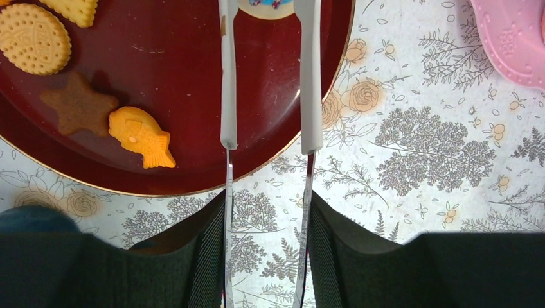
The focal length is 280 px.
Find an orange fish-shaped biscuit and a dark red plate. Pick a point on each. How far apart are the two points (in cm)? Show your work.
Orange fish-shaped biscuit: pixel (140, 136), depth ~ 22.1 cm
Dark red plate: pixel (180, 77), depth ~ 22.6 cm
Offset in the image plane ~ 5.8 cm
Depth offset = 22.6 - 22.1 = 0.5 cm
Total distance = sqrt(offset in the image plane**2 + depth offset**2) = sqrt(5.8**2 + 0.5**2) = 5.8 cm
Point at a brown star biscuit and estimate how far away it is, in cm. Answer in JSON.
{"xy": [78, 110], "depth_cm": 21.0}
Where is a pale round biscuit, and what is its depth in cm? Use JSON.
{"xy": [33, 38], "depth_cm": 19.8}
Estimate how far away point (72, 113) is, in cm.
21.0
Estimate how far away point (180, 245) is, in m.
0.07
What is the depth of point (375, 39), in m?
0.23
